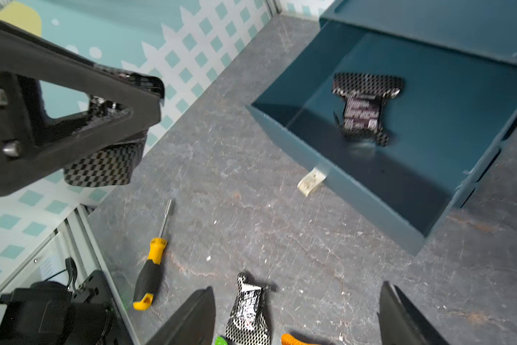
> If the gripper moves 80 millimetres in the direction it points, is it still short of the black-silver cookie packet at (245, 329), or not? (Y/N)
Y
> The black-silver cookie packet at (245, 329): how far above or below the gripper axis, as the wrist camera sees it? No need to be exact. Write numbers in words.
Two hundred fifty-one millimetres down
> In this picture, the black-silver cookie packet at (245, 329) is left of the gripper or right?
Left
